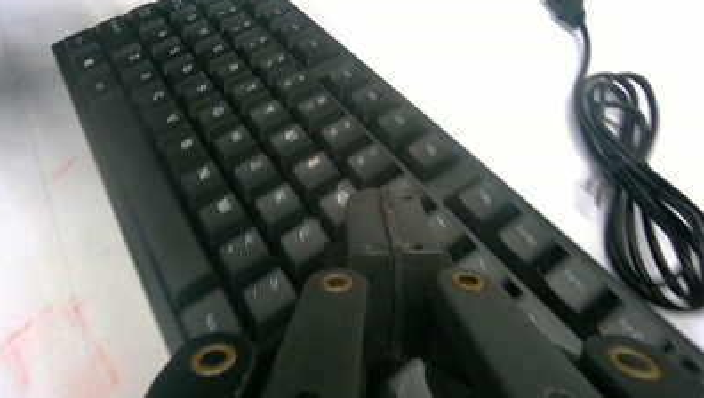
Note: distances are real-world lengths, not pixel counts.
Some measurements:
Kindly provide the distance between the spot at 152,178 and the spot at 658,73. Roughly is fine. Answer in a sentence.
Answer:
Taking depth into account, the spot at 152,178 and the spot at 658,73 are 10 inches apart.
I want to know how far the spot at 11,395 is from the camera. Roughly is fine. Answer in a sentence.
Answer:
The distance between the lens and the spot at 11,395 is 5 inches.
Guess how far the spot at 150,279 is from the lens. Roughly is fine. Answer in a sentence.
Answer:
The z-distance from the camera to the spot at 150,279 is 5 inches.
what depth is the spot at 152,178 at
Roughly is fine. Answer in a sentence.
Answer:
In this image, the depth of the spot at 152,178 is roughly 6 inches.
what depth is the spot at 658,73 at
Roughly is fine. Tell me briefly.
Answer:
The spot at 658,73 is at a depth of 8 inches.
